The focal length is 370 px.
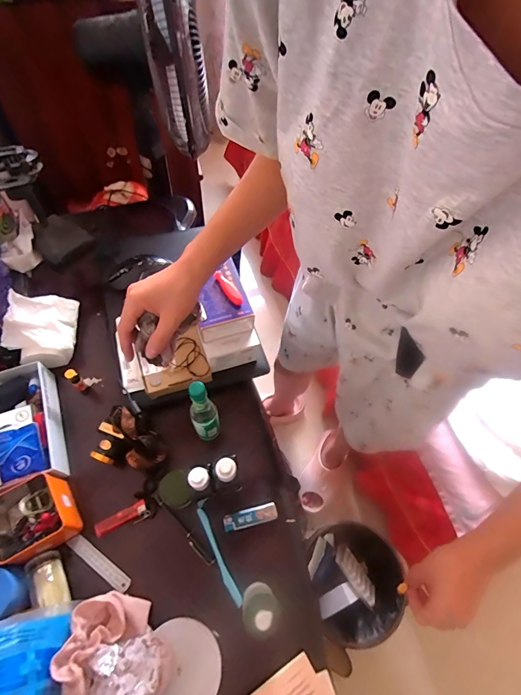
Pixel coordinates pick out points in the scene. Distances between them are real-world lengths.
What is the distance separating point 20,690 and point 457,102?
0.61 metres

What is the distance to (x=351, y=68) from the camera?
0.23 meters

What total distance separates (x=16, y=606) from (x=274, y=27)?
0.69 meters

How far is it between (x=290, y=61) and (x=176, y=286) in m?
0.24

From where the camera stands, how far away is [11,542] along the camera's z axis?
0.53 m

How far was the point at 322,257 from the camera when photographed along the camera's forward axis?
0.36m

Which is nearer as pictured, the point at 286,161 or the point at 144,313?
the point at 286,161

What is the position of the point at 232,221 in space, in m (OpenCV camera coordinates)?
(-0.033, -0.150, 0.442)

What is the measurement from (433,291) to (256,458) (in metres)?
0.43

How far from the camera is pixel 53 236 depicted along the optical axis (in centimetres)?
79.9

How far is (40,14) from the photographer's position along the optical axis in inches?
35.05

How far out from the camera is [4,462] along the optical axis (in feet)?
1.74

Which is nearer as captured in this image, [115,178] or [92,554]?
[92,554]

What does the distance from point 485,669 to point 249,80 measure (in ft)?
6.55

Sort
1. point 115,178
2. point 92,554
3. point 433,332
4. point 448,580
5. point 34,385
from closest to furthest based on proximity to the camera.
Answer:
point 433,332 → point 448,580 → point 92,554 → point 34,385 → point 115,178

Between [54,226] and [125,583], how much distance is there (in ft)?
2.34

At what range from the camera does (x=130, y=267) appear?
2.347ft

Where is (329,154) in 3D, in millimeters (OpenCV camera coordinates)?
(52, -145, 278)

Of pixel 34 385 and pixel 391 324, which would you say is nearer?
pixel 391 324

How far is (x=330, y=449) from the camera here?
3.927 feet

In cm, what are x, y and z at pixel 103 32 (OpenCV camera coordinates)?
(-32.9, -66.0, 77.7)

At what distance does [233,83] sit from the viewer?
33.5 cm

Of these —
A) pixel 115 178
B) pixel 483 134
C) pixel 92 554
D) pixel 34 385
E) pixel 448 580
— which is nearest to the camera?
pixel 483 134
